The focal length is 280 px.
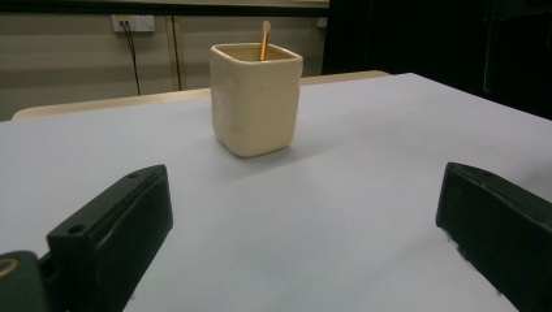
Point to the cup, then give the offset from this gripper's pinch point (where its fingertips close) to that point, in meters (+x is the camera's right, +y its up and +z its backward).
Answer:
[255, 98], offset (-0.030, 0.065, -0.167)

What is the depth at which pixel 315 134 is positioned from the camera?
1.276ft

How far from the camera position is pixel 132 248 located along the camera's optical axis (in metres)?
0.066

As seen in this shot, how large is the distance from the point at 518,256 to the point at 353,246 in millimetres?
174

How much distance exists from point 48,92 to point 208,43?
2.502 feet

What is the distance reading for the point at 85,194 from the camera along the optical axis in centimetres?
25.6

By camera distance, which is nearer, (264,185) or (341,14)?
(264,185)

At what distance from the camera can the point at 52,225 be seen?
0.224 m

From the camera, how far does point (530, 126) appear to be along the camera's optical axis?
465 mm

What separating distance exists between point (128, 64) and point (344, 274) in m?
1.441

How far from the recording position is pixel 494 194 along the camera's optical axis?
2.73 inches

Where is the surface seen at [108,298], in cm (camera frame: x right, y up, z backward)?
(-3.5, -2.9, -5.8)

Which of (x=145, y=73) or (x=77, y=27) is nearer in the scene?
(x=77, y=27)

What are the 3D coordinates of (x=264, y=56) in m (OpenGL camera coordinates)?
(-0.014, 0.118, -0.334)

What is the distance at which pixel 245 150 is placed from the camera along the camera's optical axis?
0.312m

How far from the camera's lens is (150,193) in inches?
2.85

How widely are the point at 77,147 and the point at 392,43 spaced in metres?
1.437

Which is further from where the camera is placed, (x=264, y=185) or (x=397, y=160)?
(x=397, y=160)
